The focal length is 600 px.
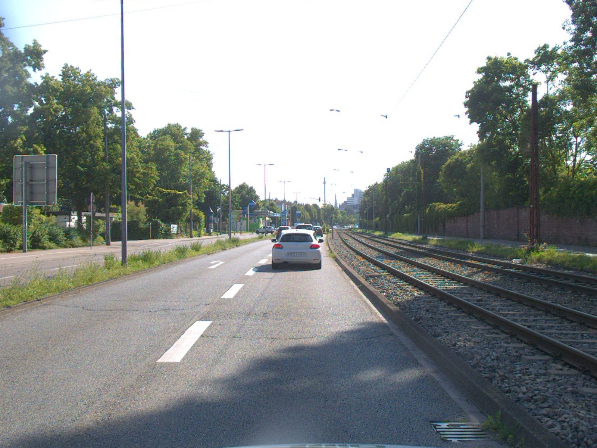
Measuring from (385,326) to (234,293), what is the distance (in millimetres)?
5366

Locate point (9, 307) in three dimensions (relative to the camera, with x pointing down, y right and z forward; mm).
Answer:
(1413, -5133, 10761)

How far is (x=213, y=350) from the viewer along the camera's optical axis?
756 centimetres

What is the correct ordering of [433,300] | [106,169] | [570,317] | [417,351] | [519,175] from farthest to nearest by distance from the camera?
[106,169] → [519,175] → [433,300] → [570,317] → [417,351]

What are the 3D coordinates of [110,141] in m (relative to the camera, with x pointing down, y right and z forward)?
(-7.27, -17.34, 55.79)

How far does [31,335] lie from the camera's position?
28.0 ft

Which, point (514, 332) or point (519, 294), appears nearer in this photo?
point (514, 332)

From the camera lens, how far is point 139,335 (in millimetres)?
8521

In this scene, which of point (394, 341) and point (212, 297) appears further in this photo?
point (212, 297)

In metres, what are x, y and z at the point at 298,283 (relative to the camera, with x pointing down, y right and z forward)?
(1.55, 0.01, 16.34)

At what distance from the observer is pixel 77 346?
778cm

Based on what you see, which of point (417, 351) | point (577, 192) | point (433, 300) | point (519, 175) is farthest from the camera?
point (519, 175)

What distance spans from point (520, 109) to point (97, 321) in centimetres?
4122

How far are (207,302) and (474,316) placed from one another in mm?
5464

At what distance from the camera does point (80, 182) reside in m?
51.7

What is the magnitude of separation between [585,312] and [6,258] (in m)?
29.5

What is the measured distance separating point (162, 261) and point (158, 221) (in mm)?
51777

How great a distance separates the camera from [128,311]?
35.9 ft

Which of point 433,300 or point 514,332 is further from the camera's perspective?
point 433,300

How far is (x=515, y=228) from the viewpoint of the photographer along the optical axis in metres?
43.4

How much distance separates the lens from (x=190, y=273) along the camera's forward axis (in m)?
20.2

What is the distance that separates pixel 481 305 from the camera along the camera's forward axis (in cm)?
1130

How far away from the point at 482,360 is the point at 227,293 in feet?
27.3
